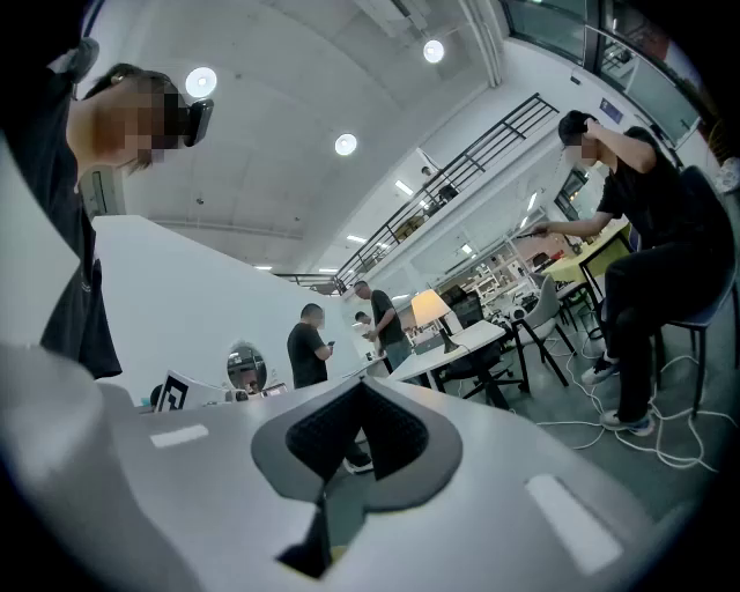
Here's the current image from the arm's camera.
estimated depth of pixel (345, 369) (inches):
97.9
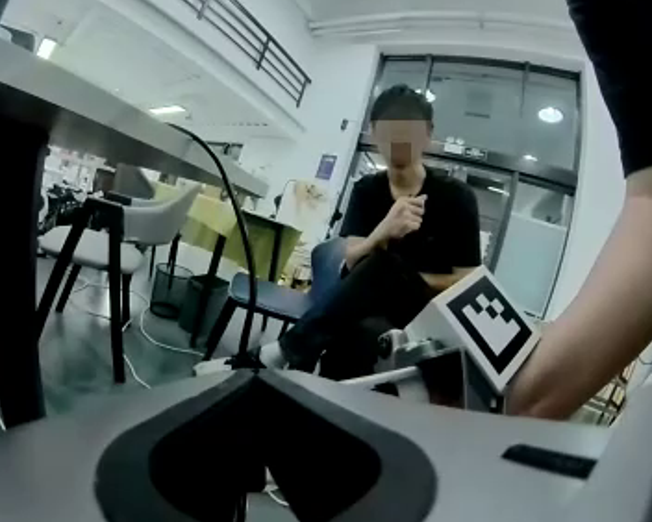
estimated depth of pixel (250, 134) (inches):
198.1
